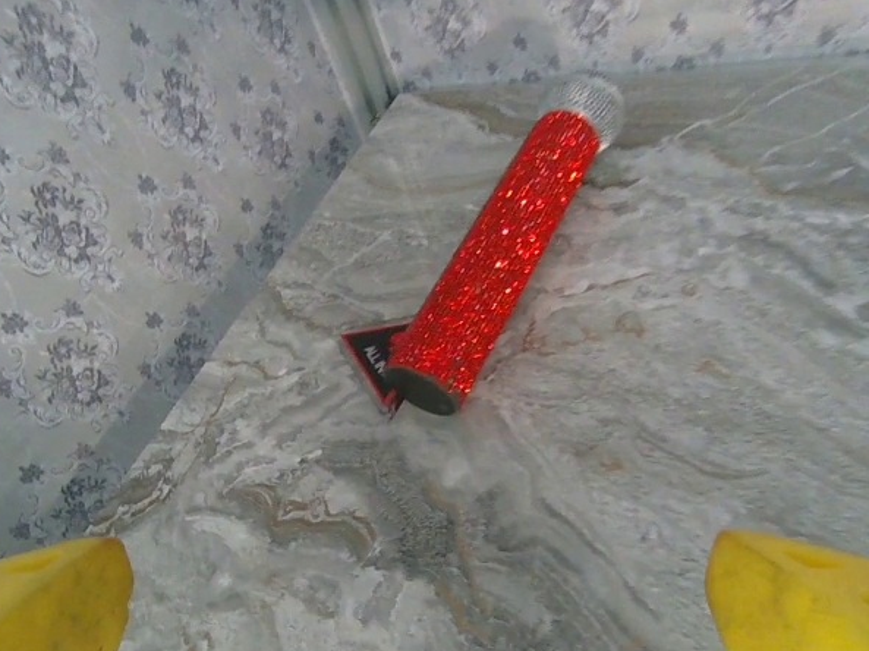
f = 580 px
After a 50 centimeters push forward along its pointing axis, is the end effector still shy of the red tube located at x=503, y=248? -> no
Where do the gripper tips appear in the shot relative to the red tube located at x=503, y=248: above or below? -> below
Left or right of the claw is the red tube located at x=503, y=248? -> right
